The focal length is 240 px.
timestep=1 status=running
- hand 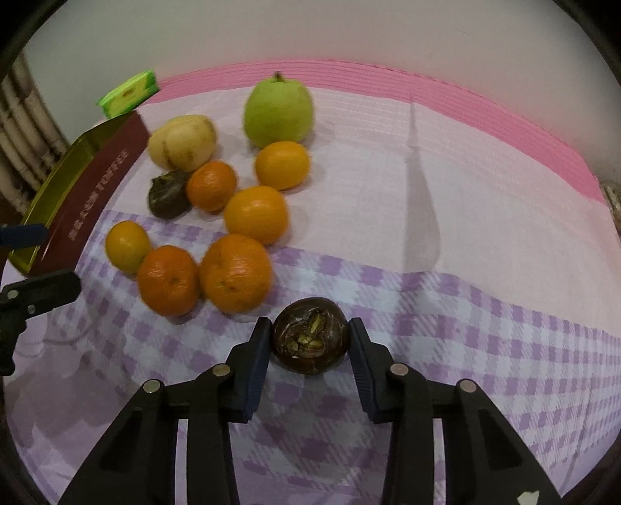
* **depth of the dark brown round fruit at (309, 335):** 10.2 centimeters
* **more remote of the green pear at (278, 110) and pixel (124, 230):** The green pear at (278, 110)
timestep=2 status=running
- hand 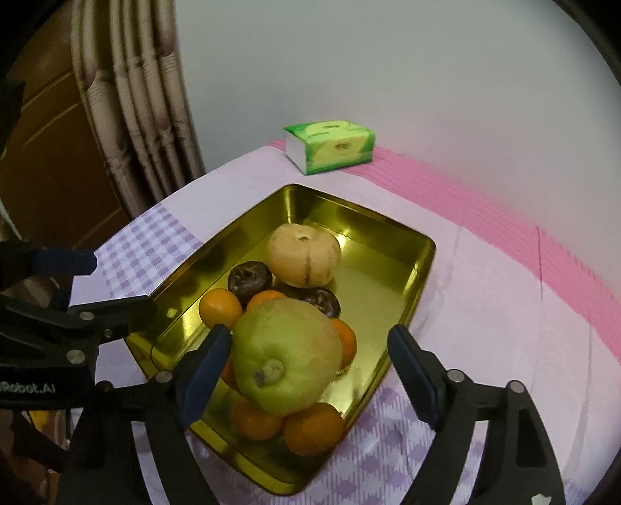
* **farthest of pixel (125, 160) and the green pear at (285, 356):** Pixel (125, 160)
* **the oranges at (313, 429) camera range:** 11.1 centimeters
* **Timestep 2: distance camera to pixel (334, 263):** 20.1 centimeters
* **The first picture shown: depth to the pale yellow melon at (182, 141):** 15.0 centimeters
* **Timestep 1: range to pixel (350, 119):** 21.8 centimeters
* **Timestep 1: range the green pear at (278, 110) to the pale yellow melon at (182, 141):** 7.8 centimeters
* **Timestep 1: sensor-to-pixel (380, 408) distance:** 6.2 centimeters
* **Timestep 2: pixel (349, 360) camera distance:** 15.8 centimeters
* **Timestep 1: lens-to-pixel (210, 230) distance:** 15.9 centimeters
